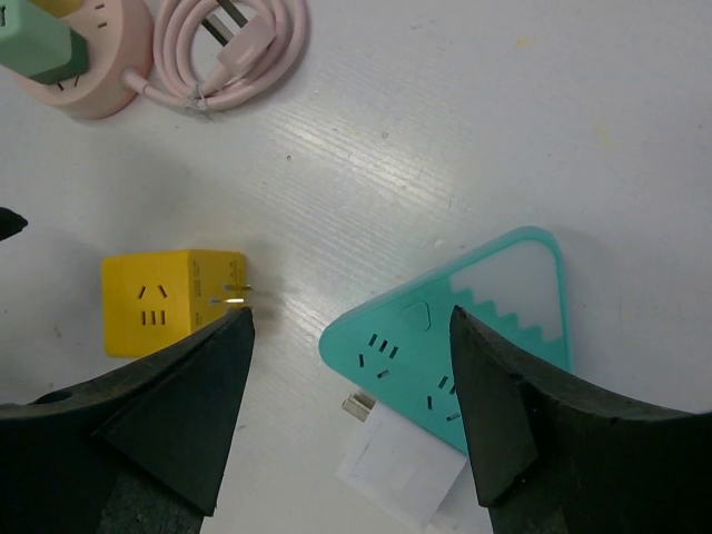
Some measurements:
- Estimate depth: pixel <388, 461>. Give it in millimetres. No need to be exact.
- 232mm
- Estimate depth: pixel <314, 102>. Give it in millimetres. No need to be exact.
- 277mm
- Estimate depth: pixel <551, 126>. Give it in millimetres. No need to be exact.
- 242mm
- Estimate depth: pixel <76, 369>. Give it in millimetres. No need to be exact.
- 322mm
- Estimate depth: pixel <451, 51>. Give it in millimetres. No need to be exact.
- 256mm
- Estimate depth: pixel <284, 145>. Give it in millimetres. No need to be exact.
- 282mm
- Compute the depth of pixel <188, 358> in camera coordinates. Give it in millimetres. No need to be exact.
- 98mm
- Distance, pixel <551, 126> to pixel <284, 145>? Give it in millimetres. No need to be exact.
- 161mm
